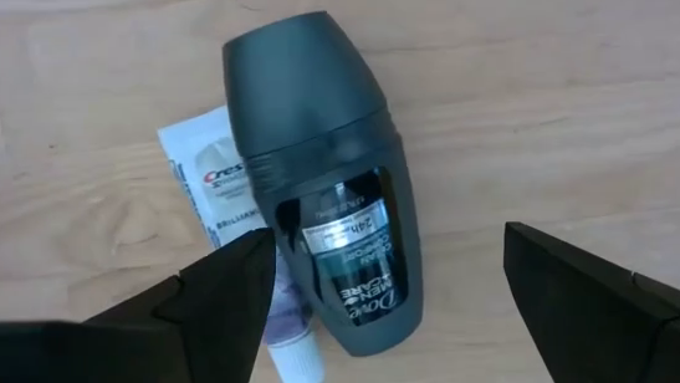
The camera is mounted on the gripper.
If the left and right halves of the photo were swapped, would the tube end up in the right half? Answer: yes
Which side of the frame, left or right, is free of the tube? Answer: right
